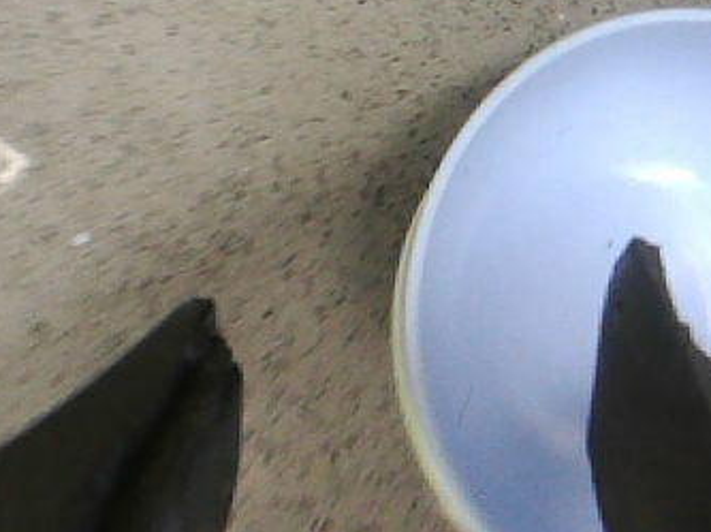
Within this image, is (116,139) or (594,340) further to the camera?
(116,139)

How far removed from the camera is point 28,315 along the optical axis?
0.286 m

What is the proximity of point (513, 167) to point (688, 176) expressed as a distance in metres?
0.047

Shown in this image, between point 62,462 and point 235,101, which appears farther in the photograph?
point 235,101

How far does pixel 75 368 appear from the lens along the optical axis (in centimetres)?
28.3

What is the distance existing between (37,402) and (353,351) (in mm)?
81

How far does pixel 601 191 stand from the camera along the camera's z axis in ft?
0.872

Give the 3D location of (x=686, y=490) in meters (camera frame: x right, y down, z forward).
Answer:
(0.029, 0.020, 0.094)

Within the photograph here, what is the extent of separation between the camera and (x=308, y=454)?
27.9cm

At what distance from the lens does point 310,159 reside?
0.958 feet

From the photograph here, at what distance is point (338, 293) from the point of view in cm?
28.6

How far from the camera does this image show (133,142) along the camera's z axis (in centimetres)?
29.3

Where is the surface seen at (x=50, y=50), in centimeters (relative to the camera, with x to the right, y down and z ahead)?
(-8.5, -6.0, 29.7)

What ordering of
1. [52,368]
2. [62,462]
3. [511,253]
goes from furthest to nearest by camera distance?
1. [52,368]
2. [511,253]
3. [62,462]

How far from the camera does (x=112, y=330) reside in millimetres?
285

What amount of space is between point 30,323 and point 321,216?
79 millimetres

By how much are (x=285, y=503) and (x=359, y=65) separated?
119 mm

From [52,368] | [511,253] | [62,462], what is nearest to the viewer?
[62,462]

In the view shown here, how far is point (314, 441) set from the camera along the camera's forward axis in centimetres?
28.0

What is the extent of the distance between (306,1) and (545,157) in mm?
90

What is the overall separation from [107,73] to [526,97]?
126mm

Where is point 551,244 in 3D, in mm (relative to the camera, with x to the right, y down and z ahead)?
(50, -5, 267)

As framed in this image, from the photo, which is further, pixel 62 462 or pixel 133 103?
pixel 133 103
